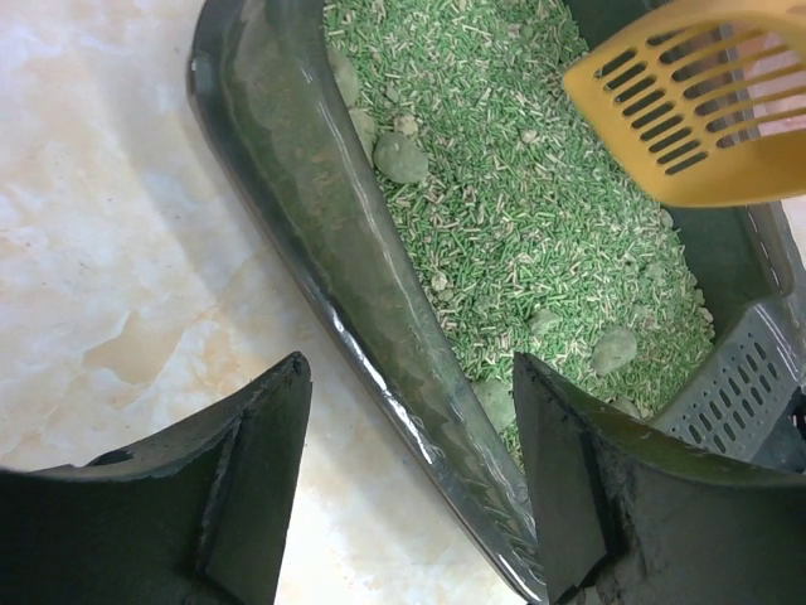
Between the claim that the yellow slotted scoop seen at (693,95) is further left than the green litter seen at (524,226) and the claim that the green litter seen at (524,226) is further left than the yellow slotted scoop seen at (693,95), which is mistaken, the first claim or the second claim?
the first claim
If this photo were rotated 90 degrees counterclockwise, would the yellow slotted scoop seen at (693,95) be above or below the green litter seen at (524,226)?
above
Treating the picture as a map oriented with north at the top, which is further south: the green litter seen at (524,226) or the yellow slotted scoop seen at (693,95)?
the green litter
